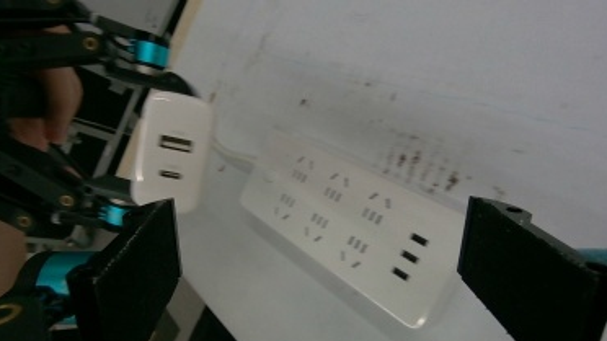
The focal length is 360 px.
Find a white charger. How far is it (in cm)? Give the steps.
Location: (175, 126)
Edges: (137, 144), (205, 159)
Apparent span = sqrt((205 - 137)**2 + (159 - 144)**2) = 70 px
Real span ~ 3.1 cm
Distance from the camera = focal length * real span / apparent span = 360 * 3.1 / 70 = 15.9 cm
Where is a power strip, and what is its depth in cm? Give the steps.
Location: (382, 235)
Edges: (331, 271), (376, 175)
Apparent span = sqrt((376 - 331)**2 + (271 - 175)**2) = 106 px
Real span ~ 8.6 cm
Distance from the camera = focal length * real span / apparent span = 360 * 8.6 / 106 = 29.2 cm
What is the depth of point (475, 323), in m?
0.243
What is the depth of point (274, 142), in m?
0.359
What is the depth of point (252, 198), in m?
0.363
